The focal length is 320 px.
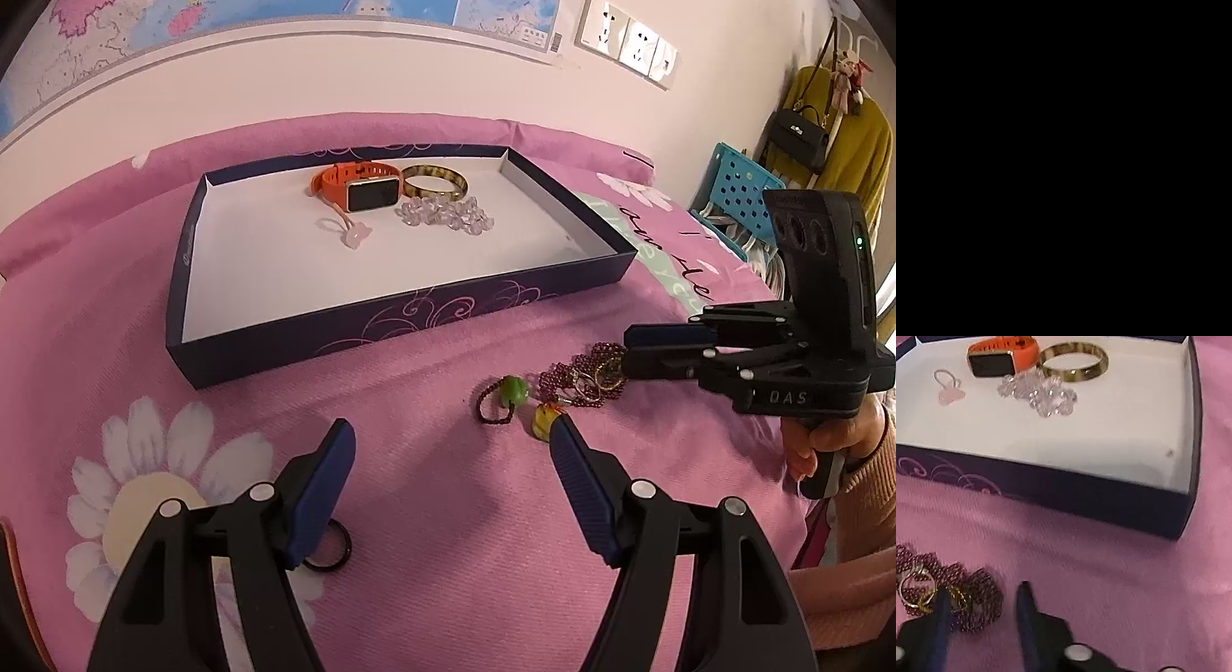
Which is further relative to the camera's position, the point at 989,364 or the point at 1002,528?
the point at 989,364

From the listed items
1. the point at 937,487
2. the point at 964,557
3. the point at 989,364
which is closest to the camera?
the point at 964,557

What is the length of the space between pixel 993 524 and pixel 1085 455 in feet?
0.220

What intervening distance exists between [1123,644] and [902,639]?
82 mm

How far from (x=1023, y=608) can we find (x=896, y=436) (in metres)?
0.186

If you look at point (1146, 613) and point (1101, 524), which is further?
point (1101, 524)

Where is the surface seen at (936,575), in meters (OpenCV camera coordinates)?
(-0.059, 0.034, 0.137)

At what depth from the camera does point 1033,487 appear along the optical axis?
150 mm

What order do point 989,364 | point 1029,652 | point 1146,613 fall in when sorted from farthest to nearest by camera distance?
point 989,364 > point 1146,613 > point 1029,652

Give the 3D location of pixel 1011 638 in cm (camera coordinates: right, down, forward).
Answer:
(-1.9, 5.4, 11.9)

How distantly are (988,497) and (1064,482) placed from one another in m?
0.051

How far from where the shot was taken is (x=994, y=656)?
11.4 centimetres

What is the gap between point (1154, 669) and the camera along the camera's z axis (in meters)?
0.107

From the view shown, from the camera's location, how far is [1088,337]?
0.258m

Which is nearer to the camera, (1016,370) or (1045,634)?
(1045,634)

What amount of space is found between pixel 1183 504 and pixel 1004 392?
0.541ft

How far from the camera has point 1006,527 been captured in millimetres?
155

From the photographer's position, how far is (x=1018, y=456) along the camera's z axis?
18.7 cm

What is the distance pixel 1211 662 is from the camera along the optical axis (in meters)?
0.105

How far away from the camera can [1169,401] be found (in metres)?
0.211

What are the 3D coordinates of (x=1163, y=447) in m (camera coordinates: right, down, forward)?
(0.061, -0.034, 0.182)

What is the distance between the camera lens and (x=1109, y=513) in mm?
145

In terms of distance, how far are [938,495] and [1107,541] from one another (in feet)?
0.328
